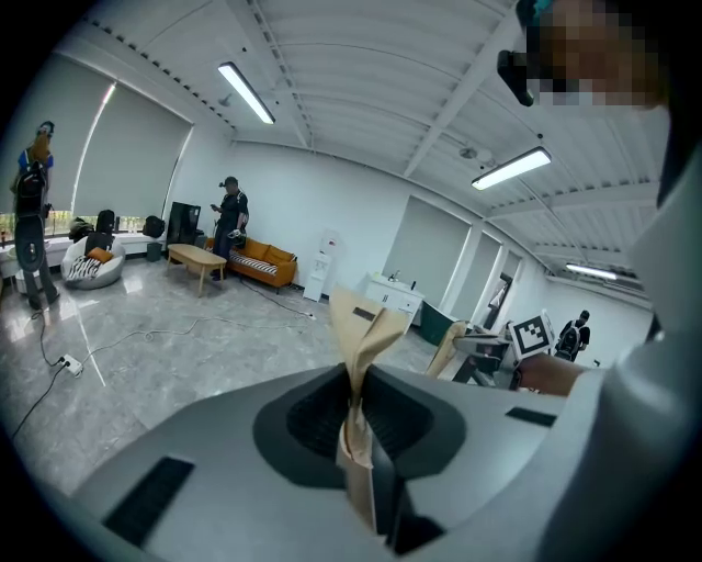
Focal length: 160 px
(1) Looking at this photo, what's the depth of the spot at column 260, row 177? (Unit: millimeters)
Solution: Roughly 2788 millimeters
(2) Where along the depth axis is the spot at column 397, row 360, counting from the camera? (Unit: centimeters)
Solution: Roughly 198.2 centimeters
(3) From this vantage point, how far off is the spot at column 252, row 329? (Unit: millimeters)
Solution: Roughly 1602 millimeters
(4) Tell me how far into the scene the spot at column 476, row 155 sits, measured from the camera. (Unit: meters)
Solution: Roughly 1.234 meters
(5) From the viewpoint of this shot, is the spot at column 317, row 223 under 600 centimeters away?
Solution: Yes
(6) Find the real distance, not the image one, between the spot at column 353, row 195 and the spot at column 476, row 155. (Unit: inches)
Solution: Roughly 83.2 inches
